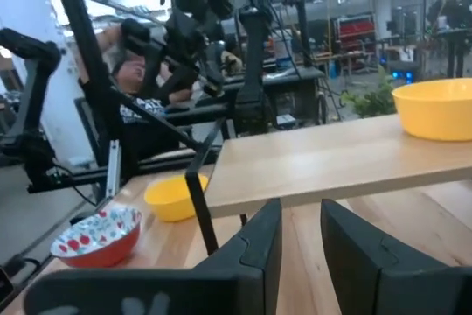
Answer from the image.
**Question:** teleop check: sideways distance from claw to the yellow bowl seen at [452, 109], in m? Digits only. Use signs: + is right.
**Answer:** 0.161

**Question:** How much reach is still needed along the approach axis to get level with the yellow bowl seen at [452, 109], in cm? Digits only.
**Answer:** 17.6

